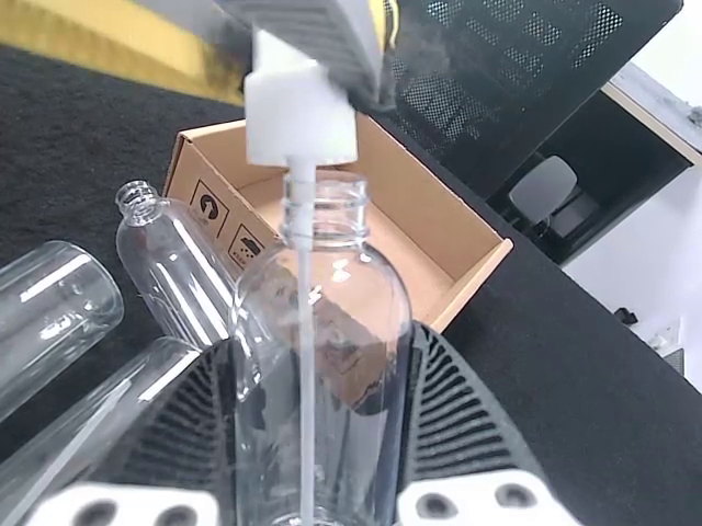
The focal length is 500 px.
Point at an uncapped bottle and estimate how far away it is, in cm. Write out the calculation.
Pixel: (165, 251)
Edges: (136, 285), (211, 238)
Size in pixels = √((211 − 136)² + (285 − 238)²) = 89 px
Actual size ≈ 4.2 cm
Depth = focal length × actual size / size in pixels = 500 × 4.2 / 89 = 23.6 cm
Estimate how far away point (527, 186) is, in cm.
72.1
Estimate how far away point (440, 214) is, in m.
0.353
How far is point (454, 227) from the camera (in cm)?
35.0
